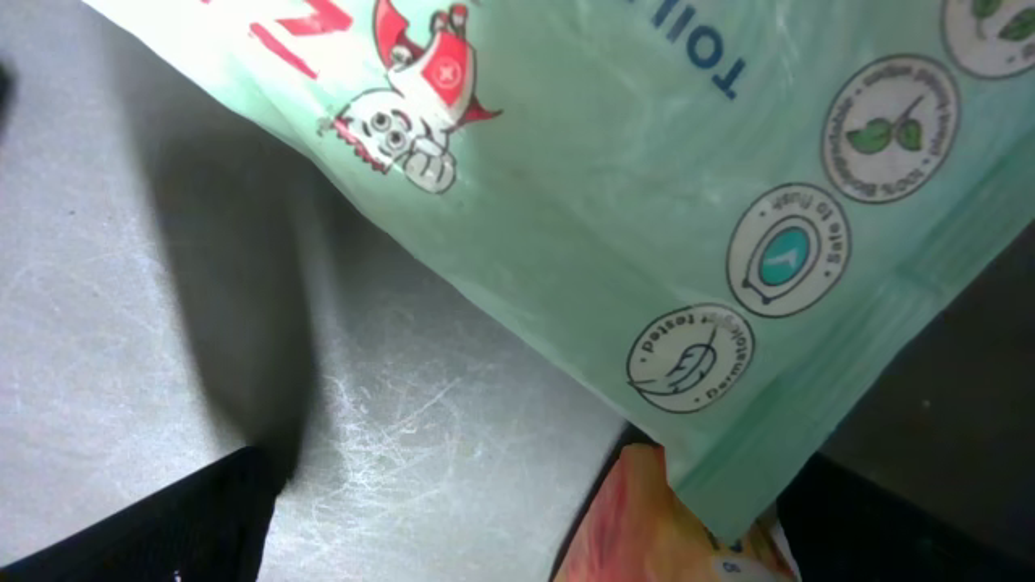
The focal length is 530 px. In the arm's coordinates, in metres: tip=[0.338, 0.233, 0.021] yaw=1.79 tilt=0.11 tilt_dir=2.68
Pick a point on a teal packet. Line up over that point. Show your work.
Teal packet: at (709, 183)
Going straight down, the gripper lands at: (515, 475)
Offset right in the image ≈ 0.019 m
Offset up in the image ≈ 0.057 m
Image right, in the arm's axes = (cos(yaw), sin(yaw)) = (cos(1.79), sin(1.79)) = (-0.217, 0.976)
Image up, in the arm's axes = (-sin(yaw), cos(yaw)) = (-0.976, -0.217)
Move = offset right × image right + offset up × image up = 0.019 × (-0.217, 0.976) + 0.057 × (-0.976, -0.217) = (-0.060, 0.006) m
Target = tip + move = (0.338, 0.233) + (-0.060, 0.006) = (0.278, 0.239) m
Length of the move = √((-0.060)² + 0.006²) = 0.060 m
Lined up to begin with (within 0.02 m)? 0.060 ≥ 0.02, so no
